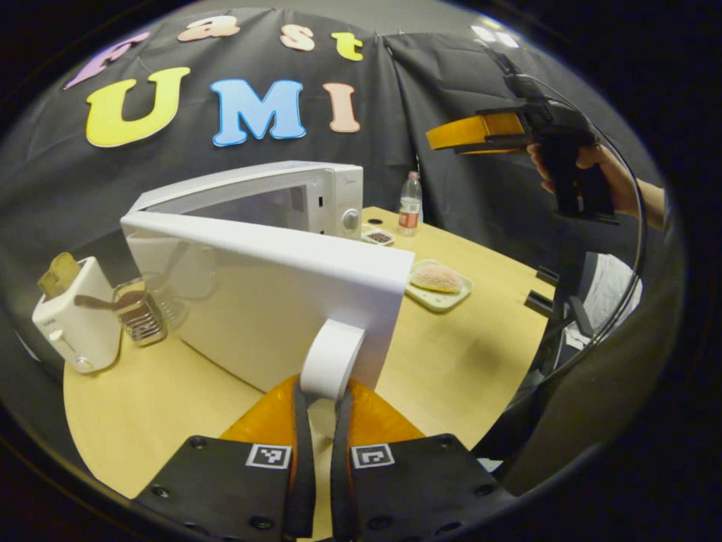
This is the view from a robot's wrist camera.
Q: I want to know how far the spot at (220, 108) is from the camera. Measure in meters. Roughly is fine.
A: About 0.50 meters from the camera.
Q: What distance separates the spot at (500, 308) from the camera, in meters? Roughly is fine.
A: 0.49 meters, roughly.
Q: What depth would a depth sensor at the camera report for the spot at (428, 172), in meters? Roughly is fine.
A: Roughly 1.00 meters from the viewpoint.
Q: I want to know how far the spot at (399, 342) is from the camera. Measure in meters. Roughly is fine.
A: Somewhere near 0.40 meters.
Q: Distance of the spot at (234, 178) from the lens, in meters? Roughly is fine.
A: Its depth is about 0.30 meters.
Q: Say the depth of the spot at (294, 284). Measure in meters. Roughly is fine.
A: Roughly 0.12 meters from the viewpoint.
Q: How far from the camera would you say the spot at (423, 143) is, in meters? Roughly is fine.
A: Looks like 0.97 meters.
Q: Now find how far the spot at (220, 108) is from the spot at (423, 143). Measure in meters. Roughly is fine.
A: I get 0.87 meters.
